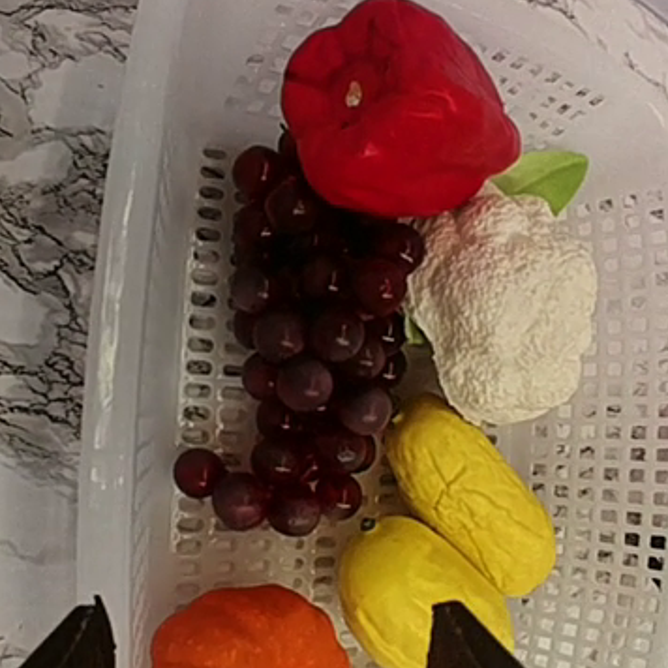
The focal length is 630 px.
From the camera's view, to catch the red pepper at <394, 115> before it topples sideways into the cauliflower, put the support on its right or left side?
Right.
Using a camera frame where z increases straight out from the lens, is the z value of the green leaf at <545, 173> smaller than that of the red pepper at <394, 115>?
No.
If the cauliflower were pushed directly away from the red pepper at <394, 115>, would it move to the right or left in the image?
Right.
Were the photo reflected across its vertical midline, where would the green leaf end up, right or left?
Left.
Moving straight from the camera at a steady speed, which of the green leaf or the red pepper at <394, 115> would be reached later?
The green leaf.
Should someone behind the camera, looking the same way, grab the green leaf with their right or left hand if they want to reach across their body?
Left.
